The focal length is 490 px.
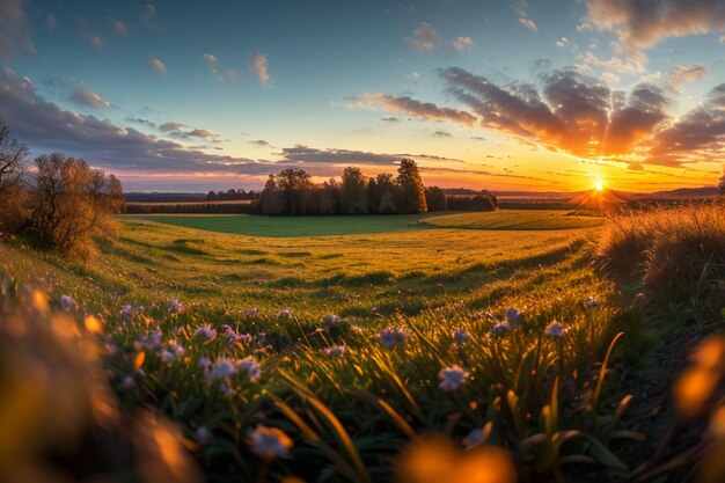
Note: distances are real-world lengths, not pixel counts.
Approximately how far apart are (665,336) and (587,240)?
16.8m

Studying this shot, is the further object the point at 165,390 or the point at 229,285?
the point at 229,285

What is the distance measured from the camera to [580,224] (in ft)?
216

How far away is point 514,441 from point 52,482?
2.16m

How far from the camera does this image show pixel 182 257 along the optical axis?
3441 cm

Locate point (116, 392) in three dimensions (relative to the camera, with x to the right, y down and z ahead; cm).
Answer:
(-142, 87, 284)

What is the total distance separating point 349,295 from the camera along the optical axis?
18703mm

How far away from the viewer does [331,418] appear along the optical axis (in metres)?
2.31

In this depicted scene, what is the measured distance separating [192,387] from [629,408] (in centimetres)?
294

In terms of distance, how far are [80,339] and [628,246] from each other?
42.6 feet

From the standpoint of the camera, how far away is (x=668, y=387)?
357 centimetres

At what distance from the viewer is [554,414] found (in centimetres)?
266

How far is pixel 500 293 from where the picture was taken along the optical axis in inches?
531

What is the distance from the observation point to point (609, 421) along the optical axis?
2984 mm

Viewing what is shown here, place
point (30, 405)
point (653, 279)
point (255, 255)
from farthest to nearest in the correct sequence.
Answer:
point (255, 255) → point (653, 279) → point (30, 405)

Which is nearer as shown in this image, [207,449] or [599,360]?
[207,449]

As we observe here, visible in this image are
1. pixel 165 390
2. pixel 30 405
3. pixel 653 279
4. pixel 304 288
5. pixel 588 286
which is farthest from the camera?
pixel 304 288

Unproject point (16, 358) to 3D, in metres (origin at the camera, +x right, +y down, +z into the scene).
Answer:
(-1.08, 0.37, 1.54)

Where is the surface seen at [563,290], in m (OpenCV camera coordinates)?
(4.73, 1.14, 11.59)

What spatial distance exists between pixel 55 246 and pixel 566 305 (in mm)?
25116

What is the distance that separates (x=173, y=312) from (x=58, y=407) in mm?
4360

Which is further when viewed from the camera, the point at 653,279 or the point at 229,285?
the point at 229,285

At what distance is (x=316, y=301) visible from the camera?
57.9ft
